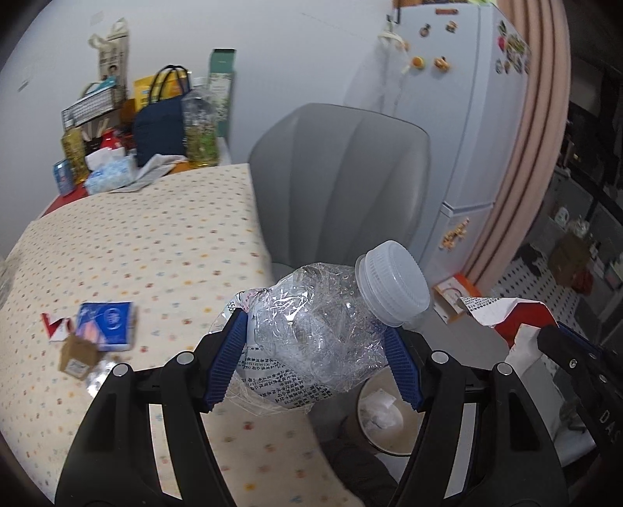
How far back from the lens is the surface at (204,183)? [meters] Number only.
0.450
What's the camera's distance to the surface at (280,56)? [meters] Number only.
0.730
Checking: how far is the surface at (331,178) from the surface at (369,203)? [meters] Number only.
0.130
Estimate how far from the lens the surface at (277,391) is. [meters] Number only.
0.097
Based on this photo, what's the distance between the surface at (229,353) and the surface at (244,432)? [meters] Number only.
0.113
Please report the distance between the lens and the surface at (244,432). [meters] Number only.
0.140
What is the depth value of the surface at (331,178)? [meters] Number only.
0.559
